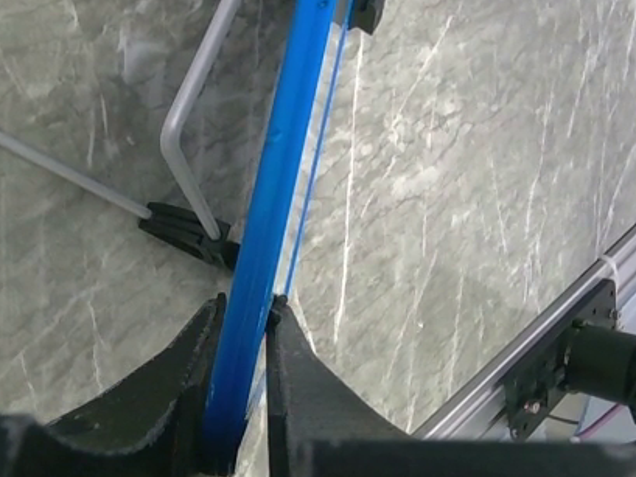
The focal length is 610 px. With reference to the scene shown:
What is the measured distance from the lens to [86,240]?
249 mm

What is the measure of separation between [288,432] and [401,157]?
12.93 inches

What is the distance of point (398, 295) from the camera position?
40.2cm

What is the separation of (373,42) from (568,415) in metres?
0.438

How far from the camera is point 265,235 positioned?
12.1 cm

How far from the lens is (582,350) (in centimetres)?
54.8

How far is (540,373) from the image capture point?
1.756 ft

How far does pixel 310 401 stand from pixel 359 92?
0.949 ft

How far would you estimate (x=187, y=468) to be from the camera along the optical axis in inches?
3.25

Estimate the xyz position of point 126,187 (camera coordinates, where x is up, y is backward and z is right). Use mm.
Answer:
(22, -258, -83)

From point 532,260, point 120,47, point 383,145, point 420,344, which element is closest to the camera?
point 120,47

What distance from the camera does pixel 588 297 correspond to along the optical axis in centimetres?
59.6

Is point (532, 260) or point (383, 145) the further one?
point (532, 260)

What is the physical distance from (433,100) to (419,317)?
0.145 meters

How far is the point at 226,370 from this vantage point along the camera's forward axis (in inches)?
4.42

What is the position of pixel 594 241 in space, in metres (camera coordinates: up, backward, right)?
(-0.003, -0.612, 0.269)

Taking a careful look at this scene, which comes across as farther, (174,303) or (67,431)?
(174,303)

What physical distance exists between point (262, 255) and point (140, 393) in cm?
4.1

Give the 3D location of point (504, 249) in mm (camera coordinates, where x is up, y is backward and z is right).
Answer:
(-9, -491, 146)

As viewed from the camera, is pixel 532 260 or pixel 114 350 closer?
pixel 114 350

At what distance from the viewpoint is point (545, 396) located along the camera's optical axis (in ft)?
1.768

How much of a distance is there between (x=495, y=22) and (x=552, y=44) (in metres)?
0.090

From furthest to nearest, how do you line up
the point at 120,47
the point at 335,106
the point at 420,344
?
the point at 420,344
the point at 335,106
the point at 120,47
